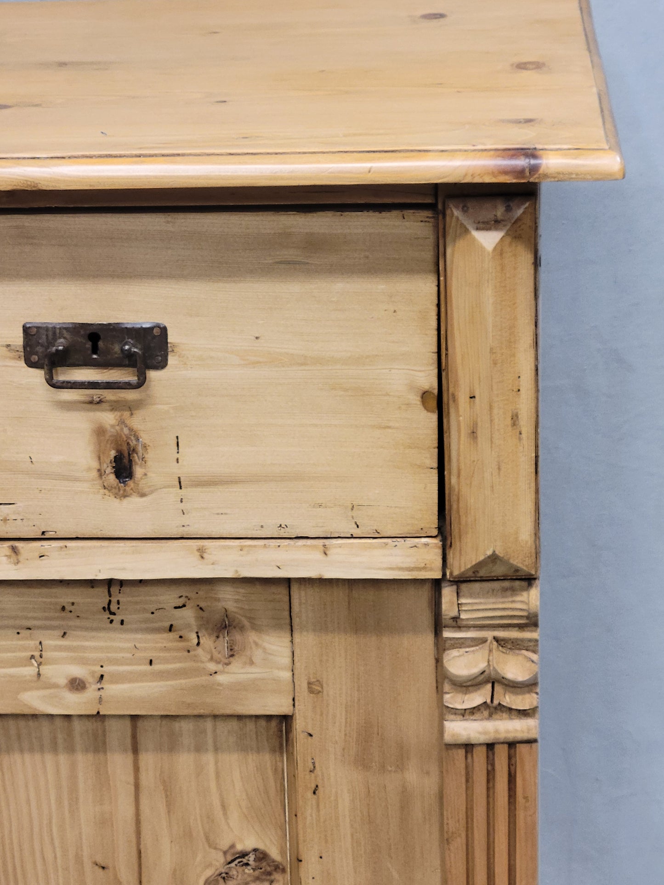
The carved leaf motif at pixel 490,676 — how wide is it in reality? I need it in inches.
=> 2.1 inches
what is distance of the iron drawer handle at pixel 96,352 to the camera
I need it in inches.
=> 29.0 inches
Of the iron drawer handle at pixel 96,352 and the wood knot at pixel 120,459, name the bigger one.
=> The iron drawer handle
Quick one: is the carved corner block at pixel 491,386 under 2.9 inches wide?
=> Yes
